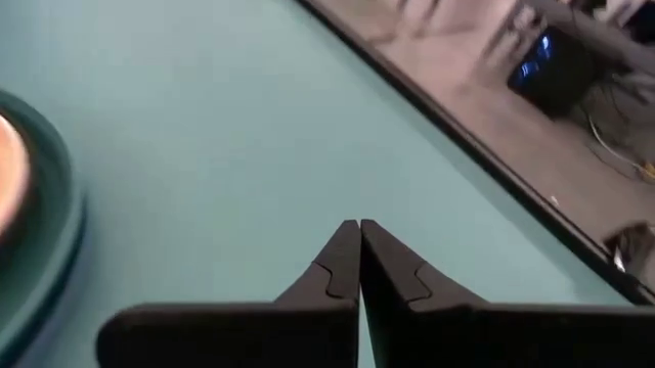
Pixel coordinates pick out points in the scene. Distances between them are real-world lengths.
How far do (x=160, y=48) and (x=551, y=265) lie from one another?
0.43 m

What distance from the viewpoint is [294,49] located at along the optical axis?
0.42m

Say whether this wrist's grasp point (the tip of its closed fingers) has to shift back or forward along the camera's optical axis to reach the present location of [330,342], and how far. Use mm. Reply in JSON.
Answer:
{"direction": "back", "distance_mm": 75}

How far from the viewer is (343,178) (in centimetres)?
29.2

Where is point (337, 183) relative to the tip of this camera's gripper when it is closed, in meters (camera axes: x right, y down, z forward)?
(-0.002, -0.018, 0.177)

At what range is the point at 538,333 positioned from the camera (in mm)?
35

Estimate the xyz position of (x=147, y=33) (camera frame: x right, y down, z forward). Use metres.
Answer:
(-0.197, -0.165, 0.362)

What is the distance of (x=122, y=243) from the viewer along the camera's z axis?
0.683 ft

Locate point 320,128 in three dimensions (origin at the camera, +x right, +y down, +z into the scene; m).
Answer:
(-0.006, -0.054, 0.332)

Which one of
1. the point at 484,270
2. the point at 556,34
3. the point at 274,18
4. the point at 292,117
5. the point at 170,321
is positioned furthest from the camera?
the point at 556,34

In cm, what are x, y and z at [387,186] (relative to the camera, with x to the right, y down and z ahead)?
(5.4, 0.4, 29.8)

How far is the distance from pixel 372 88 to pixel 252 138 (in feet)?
0.59

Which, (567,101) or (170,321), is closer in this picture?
(170,321)

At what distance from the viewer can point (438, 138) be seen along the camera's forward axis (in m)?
0.37

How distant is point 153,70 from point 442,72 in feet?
7.55

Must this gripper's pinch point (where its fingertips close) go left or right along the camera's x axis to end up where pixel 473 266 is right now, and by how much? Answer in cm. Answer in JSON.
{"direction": "right", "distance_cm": 10.5}

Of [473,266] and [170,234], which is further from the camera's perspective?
[473,266]

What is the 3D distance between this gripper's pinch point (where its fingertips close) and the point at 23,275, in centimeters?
15.4

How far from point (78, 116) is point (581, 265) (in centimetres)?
44.5

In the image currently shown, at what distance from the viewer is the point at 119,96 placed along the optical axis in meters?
0.29

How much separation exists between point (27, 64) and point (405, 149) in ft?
1.16

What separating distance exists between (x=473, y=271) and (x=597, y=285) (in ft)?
0.39

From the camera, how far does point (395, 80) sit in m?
0.42

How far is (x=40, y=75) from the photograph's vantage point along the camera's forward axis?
28.3 centimetres

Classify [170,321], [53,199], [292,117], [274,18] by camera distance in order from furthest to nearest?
1. [274,18]
2. [292,117]
3. [53,199]
4. [170,321]

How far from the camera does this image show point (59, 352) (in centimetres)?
16.6

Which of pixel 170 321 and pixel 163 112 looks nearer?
pixel 170 321
